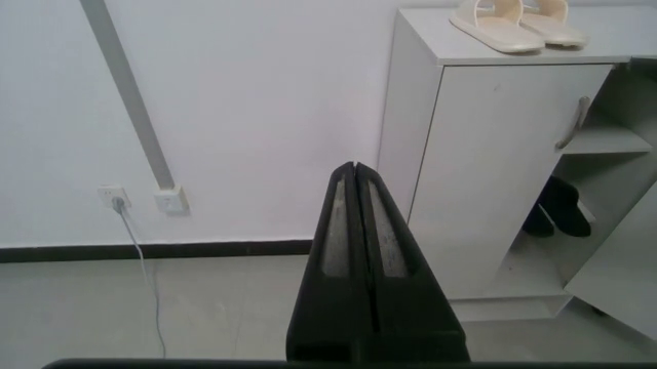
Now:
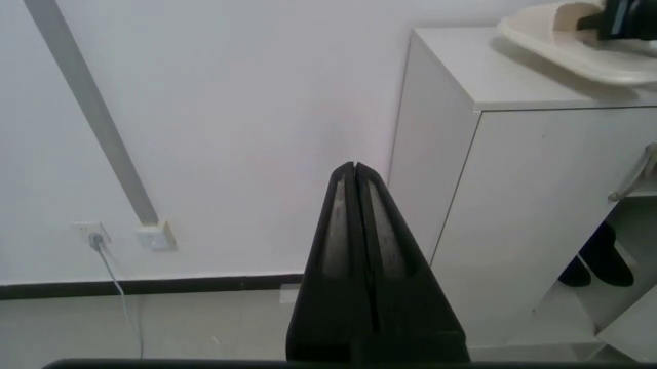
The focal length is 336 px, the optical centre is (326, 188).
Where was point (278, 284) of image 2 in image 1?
[281, 251]
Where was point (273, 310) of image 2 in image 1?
[277, 276]
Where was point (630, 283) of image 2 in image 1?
[588, 234]
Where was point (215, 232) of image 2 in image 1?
[224, 197]
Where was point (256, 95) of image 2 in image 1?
[264, 69]
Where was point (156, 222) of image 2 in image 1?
[172, 187]
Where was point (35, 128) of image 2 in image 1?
[73, 97]
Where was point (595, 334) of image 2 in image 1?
[563, 287]
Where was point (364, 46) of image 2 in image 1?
[357, 26]
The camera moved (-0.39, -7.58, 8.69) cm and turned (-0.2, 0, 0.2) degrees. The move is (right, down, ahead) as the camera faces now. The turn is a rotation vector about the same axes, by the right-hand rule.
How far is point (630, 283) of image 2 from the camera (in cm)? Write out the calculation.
Same point in image 1: (588, 234)
Lens distortion: too large to triangulate
Estimated depth ≈ 55.9 cm
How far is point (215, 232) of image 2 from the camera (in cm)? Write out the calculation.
Same point in image 1: (224, 197)
Lens distortion: small
Without the rotation = (224, 197) rotated by (0.2, 0, -0.2) degrees = (224, 196)
Shift in y = 196 - 232 = -36 px
Pixels from centre = 196 - 188 = 8 px
Depth = (focal length * move down - pixels from centre * move ahead) / shift = (336 * (-7.58) - 8 * 8.69) / (-36) = (-2546.88 - 69.52) / (-36) = -2616.4 / (-36) = 72.7 cm
